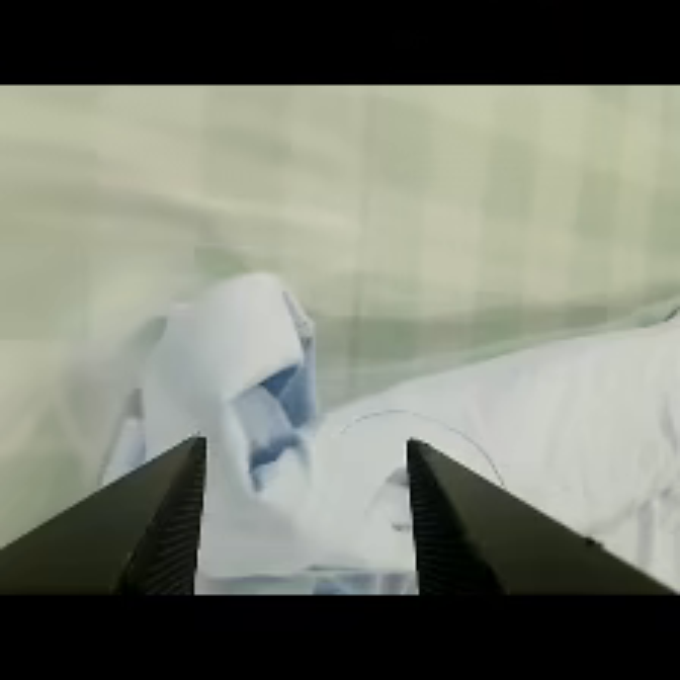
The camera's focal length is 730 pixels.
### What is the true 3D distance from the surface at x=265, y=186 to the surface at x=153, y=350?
3.1in.

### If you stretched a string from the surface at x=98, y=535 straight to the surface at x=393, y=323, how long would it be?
10.1in.

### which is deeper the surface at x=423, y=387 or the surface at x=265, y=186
The surface at x=423, y=387.

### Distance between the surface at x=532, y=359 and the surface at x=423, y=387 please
3.1in.

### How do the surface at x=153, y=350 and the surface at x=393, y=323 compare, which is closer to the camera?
The surface at x=153, y=350.

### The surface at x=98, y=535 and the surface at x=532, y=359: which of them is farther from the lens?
The surface at x=532, y=359.

